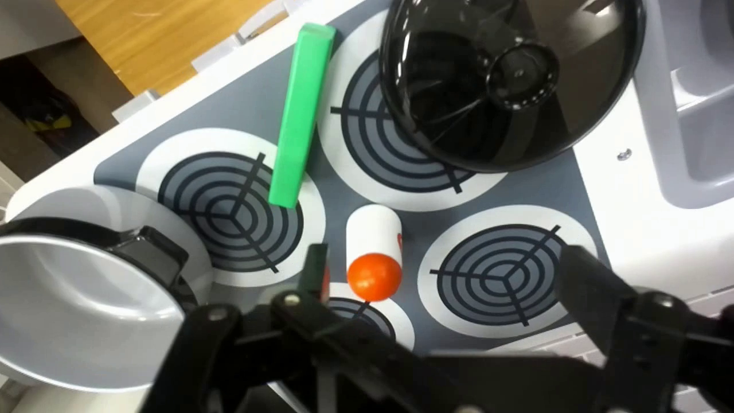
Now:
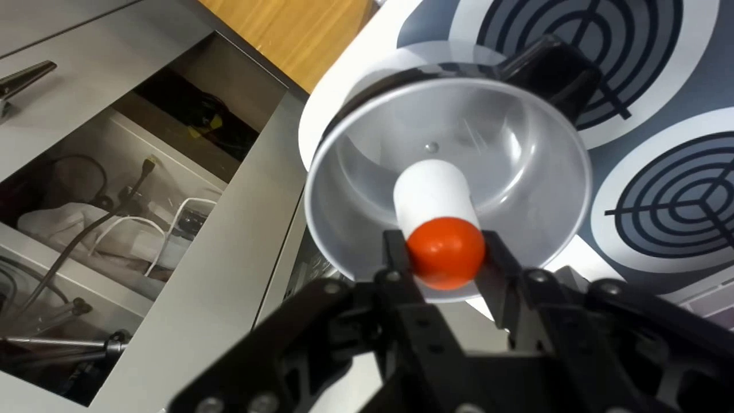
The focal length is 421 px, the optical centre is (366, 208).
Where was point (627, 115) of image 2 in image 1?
[276, 270]
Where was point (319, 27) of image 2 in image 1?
[182, 75]
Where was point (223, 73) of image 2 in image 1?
[87, 76]
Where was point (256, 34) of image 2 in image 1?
[117, 59]
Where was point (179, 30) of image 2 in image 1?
[39, 25]
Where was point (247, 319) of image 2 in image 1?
out of view
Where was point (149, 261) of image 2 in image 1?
out of view
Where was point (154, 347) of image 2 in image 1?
out of view
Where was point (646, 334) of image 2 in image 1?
on the gripper
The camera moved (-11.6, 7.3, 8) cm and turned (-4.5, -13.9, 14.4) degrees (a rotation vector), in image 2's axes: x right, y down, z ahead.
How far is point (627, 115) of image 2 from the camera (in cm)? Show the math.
Match in image 1: (276, 270)
Lens distortion: small
Corrected for the turn = (276, 270) rotated by (4.5, 13.9, -14.4) degrees = (392, 243)
Shift in x = 392 - 627 = -235 px
Pixels from centre = 392 - 366 = 26 px
Depth = (focal length * move right - pixels from centre * move ahead) / shift = (421 * (-11.6) - 26 * 8) / (-235) = (-4883.6 - 208) / (-235) = -5091.6 / (-235) = 21.7 cm
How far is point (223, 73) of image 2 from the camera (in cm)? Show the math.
Match in image 1: (87, 76)
Lens distortion: small
Corrected for the turn = (87, 76) rotated by (4.5, 13.9, -14.4) degrees = (187, 113)
Shift in y = 113 - 73 = 40 px
Pixels from centre = 113 - 208 = -95 px
Depth = (focal length * move down - pixels from centre * move ahead) / shift = (421 * 7.3 - (-95) * 8) / 40 = (3073.3 - (-760)) / 40 = 3833.3 / 40 = 95.8 cm
